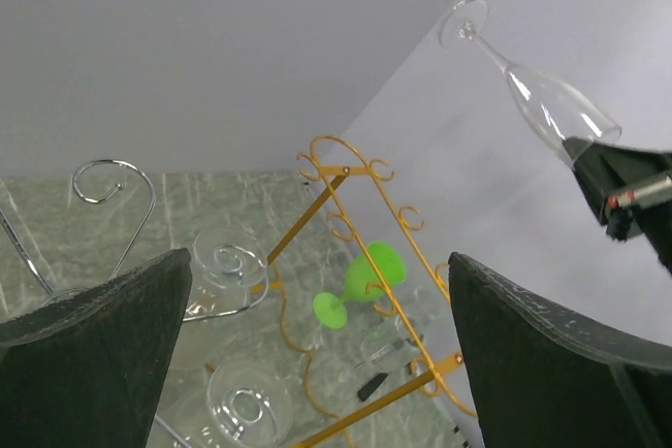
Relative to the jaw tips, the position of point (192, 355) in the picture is lower.
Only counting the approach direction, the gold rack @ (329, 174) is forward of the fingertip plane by 10.1 inches.
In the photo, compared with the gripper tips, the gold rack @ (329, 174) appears higher.
